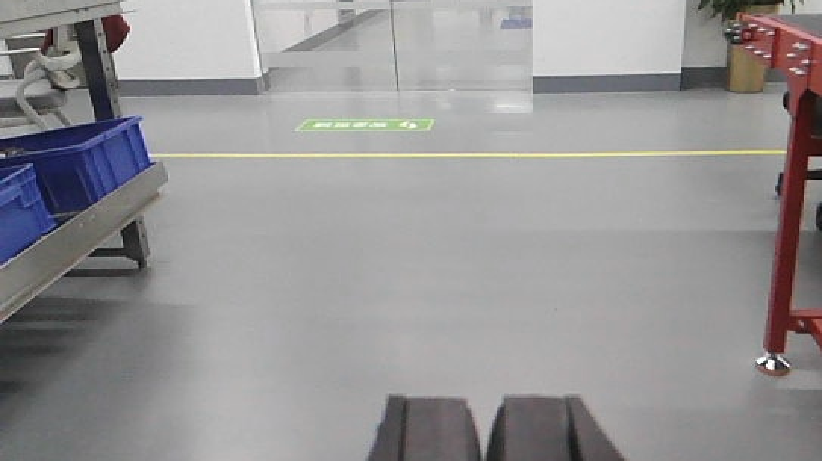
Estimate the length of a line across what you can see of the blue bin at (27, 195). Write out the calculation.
Physical span ≈ 19.5 cm
Endpoints: (27, 165), (27, 247)
Apparent span = 247 - 165 = 82 px
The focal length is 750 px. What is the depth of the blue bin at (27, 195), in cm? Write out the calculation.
Depth = focal length * physical span / apparent span = 750 * 19.5 / 82 = 178.4 cm
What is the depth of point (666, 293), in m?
2.21
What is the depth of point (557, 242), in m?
2.59
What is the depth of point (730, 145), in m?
3.64
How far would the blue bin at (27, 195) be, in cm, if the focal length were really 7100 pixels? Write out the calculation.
Depth = focal length * physical span / apparent span = 7100 * 19.5 / 82 = 1688.4 cm
